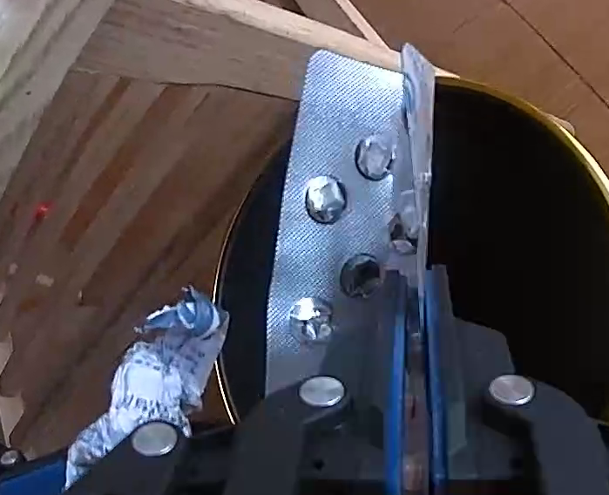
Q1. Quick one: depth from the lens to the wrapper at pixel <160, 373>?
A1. 152 mm

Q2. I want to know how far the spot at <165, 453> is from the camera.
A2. 75 mm

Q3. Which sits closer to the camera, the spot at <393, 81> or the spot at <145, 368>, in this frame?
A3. The spot at <393, 81>

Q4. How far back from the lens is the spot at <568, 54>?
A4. 530 mm

